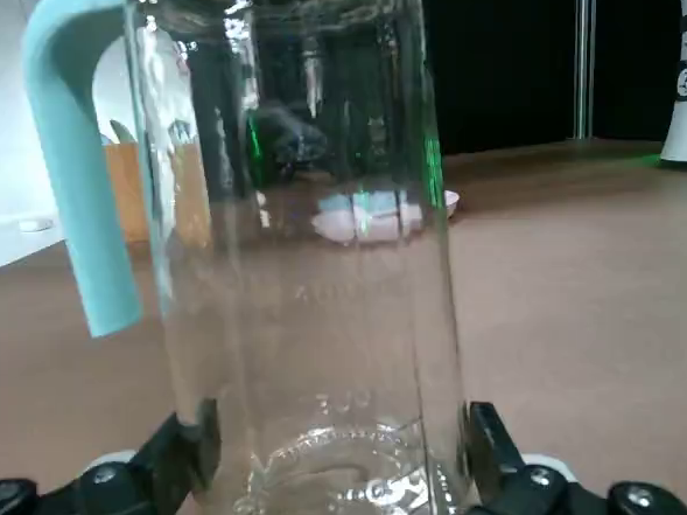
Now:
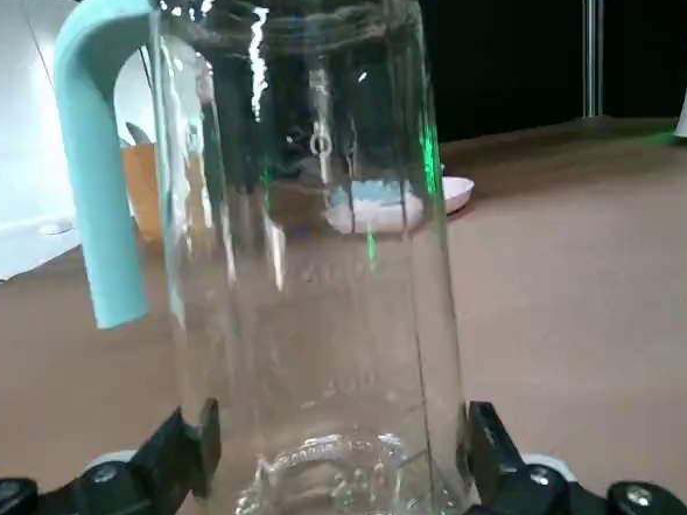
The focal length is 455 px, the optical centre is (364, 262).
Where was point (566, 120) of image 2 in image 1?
[556, 140]
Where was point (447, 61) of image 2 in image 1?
[441, 77]
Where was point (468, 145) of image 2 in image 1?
[459, 160]
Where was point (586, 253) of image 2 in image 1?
[570, 269]
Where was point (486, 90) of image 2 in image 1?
[479, 107]
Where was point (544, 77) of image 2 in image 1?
[536, 97]
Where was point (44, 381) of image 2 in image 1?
[5, 380]
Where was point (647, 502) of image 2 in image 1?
on the gripper
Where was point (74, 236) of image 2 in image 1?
[55, 233]
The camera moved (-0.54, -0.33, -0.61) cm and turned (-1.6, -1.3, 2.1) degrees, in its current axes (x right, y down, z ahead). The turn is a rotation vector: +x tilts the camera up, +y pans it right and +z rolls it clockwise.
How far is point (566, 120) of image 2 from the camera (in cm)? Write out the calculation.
Same point in image 1: (556, 140)
Lens distortion: small
Without the rotation = (556, 140) rotated by (1.6, 1.3, -2.1) degrees = (565, 118)
Shift in y = 118 - 120 = -2 px, too small to triangulate
Estimated depth ~ 129.1 cm
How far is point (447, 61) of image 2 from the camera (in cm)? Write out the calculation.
Same point in image 1: (441, 77)
Lens distortion: small
Without the rotation = (441, 77) rotated by (1.6, 1.3, -2.1) degrees = (445, 58)
Shift in y = 58 - 61 = -3 px, too small to triangulate
Estimated depth ~ 119.3 cm
